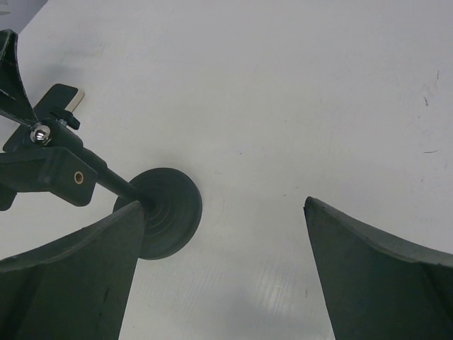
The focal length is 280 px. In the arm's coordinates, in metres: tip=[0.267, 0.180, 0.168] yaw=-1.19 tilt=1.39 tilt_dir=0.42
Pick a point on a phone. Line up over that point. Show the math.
Phone: pixel (61, 95)
Where the gripper would land: (262, 262)
Gap right in the picture ≈ -0.322 m
Gap up in the picture ≈ 0.284 m
Picture right, in the arm's axes = (cos(yaw), sin(yaw)) = (cos(-1.19), sin(-1.19)) = (0.372, -0.928)
Picture up, in the arm's axes = (-sin(yaw), cos(yaw)) = (0.928, 0.372)
Move = gap right × picture right + gap up × picture up = -0.322 × (0.372, -0.928) + 0.284 × (0.928, 0.372) = (0.144, 0.404) m
Goal = tip + move = (0.267, 0.180) + (0.144, 0.404) = (0.411, 0.584) m
Length of the move = √(0.144² + 0.404²) = 0.429 m
Lined up to begin with (within 0.02 m)? 0.429 ≥ 0.02, so no
